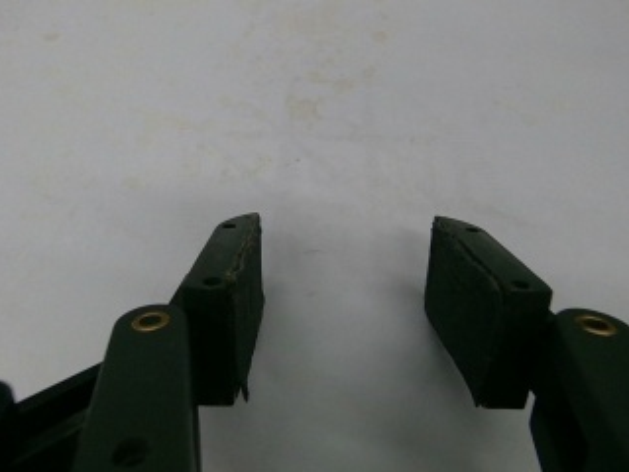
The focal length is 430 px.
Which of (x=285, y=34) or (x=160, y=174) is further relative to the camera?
(x=285, y=34)

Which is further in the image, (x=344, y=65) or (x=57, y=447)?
(x=344, y=65)

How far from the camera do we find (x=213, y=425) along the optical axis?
3.84 inches

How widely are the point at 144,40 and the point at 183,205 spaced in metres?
0.081

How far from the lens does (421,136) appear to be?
0.474 ft

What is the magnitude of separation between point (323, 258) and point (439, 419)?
0.163 ft

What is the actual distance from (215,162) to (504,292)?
0.315 ft

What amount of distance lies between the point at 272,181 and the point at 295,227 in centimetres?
1.8

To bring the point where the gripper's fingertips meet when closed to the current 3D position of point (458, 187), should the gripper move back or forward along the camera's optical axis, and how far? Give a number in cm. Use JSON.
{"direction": "forward", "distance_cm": 2.2}

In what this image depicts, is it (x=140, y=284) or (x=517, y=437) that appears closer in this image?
(x=517, y=437)

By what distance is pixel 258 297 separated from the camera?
0.310 ft

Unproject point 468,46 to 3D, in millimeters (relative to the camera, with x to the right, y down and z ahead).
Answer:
(62, -76, 170)

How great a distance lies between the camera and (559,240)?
0.127 meters

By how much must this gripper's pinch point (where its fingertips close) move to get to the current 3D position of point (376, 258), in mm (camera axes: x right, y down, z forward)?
(10, 0, 8)

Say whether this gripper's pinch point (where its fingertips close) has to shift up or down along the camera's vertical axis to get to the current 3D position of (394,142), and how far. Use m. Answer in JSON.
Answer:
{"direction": "up", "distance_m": 0.038}

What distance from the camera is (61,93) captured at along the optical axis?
14.6 centimetres

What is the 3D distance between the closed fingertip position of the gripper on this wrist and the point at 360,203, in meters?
0.025

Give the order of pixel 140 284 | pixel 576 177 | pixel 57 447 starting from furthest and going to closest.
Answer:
pixel 576 177
pixel 140 284
pixel 57 447

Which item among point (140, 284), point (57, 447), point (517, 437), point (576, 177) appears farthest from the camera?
point (576, 177)

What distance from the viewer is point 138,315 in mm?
67

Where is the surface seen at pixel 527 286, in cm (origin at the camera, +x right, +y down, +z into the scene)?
(3.4, 0.8, 6.8)

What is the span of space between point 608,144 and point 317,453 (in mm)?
139

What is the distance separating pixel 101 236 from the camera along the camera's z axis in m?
0.119

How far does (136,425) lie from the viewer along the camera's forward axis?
47mm

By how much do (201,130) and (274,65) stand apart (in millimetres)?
40

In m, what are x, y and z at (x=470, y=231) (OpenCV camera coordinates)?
(0.033, -0.001, 0.092)

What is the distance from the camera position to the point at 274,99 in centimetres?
15.0
